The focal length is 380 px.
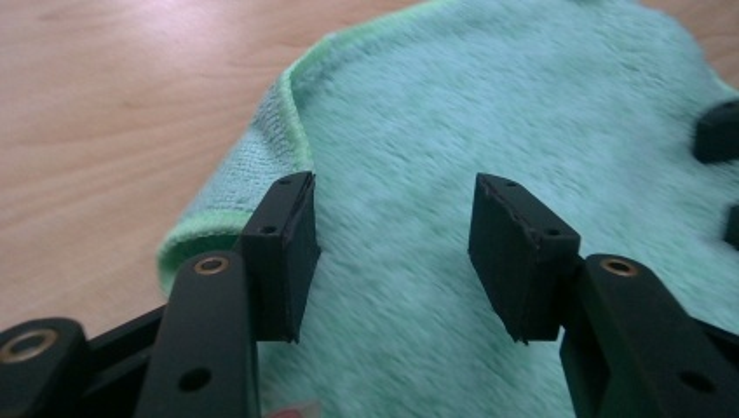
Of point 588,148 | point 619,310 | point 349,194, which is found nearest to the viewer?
point 619,310

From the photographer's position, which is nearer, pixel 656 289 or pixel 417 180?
pixel 656 289

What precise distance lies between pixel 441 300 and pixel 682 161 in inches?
4.85

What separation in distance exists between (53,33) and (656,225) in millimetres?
232

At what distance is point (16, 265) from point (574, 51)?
0.222 metres

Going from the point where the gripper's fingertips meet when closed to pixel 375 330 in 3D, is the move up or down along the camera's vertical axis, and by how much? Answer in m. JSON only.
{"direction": "down", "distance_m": 0.025}

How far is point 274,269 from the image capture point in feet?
0.240

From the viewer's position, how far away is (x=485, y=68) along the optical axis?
16.0cm

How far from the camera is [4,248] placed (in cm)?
10.3

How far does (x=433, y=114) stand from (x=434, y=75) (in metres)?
0.021

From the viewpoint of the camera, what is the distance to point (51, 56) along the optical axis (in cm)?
13.6

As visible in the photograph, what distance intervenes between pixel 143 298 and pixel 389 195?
7.7 cm

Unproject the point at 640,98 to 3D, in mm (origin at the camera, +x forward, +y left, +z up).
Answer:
(165, -119, 49)

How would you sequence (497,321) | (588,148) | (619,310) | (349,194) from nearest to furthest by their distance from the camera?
1. (619,310)
2. (497,321)
3. (349,194)
4. (588,148)

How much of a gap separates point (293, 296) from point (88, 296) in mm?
65

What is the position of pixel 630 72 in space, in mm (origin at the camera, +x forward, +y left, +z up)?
(171, -119, 63)

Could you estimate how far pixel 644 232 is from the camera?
13.2 cm

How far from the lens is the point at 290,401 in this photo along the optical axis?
88 mm

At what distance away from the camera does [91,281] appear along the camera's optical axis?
4.04 inches

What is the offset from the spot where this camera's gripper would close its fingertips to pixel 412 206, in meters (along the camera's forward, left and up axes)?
(0.009, -0.004, 0.008)

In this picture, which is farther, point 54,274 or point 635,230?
point 635,230

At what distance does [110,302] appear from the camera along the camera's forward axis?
0.101m

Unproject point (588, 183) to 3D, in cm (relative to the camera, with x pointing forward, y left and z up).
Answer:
(13.9, -8.1, 0.9)

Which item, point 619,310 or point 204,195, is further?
point 204,195

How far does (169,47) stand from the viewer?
14.5cm

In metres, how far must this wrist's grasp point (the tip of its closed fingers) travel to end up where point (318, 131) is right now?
0.045

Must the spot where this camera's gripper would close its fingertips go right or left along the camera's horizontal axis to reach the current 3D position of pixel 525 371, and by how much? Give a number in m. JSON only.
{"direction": "right", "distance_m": 0.030}
